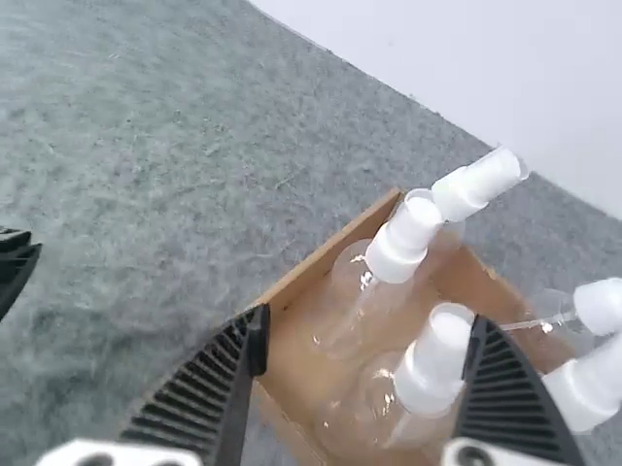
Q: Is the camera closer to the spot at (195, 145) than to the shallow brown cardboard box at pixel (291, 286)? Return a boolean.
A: false
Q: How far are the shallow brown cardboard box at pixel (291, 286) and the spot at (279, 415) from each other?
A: 7 cm
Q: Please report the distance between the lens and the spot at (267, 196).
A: 33 cm
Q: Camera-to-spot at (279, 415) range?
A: 21 cm
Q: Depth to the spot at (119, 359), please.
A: 25 cm
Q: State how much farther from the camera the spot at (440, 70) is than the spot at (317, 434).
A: 15 cm
